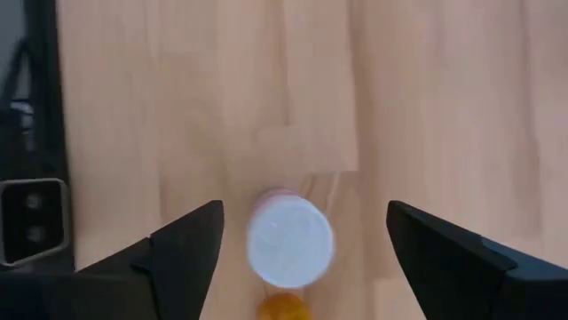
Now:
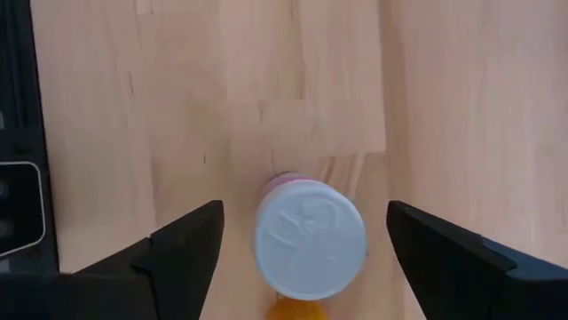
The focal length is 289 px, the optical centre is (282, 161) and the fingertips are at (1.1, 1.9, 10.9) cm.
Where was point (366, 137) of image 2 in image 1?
[340, 159]
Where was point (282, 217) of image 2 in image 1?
[271, 225]
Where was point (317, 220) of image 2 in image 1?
[296, 226]
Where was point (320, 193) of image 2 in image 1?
[299, 205]
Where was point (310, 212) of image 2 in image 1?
[292, 222]
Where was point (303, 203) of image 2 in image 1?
[286, 214]
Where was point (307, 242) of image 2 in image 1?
[289, 247]
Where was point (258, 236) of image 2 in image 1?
[251, 240]
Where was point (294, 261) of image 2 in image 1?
[280, 262]
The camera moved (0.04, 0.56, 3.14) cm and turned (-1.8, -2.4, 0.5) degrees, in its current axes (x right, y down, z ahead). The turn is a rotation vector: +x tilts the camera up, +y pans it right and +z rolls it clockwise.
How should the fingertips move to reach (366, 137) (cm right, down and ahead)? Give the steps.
Match in image 1: (340, 159)
Lens distortion: small
Corrected for the turn = (340, 159) rotated by (1.8, 2.4, -0.5) degrees = (353, 149)
Shift in x = 353 - 366 = -13 px
Pixels from centre = 353 - 282 = 71 px
Depth = (focal length * move right - pixels from centre * move ahead) / shift = (289 * 0.04 - 71 * 3.14) / (-13) = (11.56 - 222.94) / (-13) = -211.38 / (-13) = 16.3 cm
Right of the camera = (x - centre x) * depth / focal length = (366 - 282) * 16.3 / 289 = 4.7 cm
Down from the camera = (y - centre y) * depth / focal length = (137 - 161) * 16.3 / 289 = -1.4 cm
From the fingertips = (right, down, depth) - fingertips = (4.7, -1.4, 16.3) - (1.1, 1.9, 10.9) = (3.6, -3.3, 5.4) cm
Would closing now pinch that exact spot? no
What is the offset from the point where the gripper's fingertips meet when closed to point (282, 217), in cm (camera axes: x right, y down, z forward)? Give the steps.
Match in image 1: (271, 225)
Lens distortion: small
Corrected for the turn = (271, 225) rotated by (1.8, 2.4, -0.5) degrees = (284, 216)
Shift in x = 284 - 282 = 2 px, too small to triangulate
Depth by eye: about 9.2 cm
Right of the camera = (x - centre x) * depth / focal length = (282 - 282) * 9.2 / 289 = 0.0 cm
Down from the camera = (y - centre y) * depth / focal length = (217 - 161) * 9.2 / 289 = 1.8 cm
From the fingertips = (right, down, depth) - fingertips = (0.0, 1.8, 9.2) - (1.1, 1.9, 10.9) = (-1.1, -0.1, -1.7) cm
Would closing now pinch that exact spot? yes
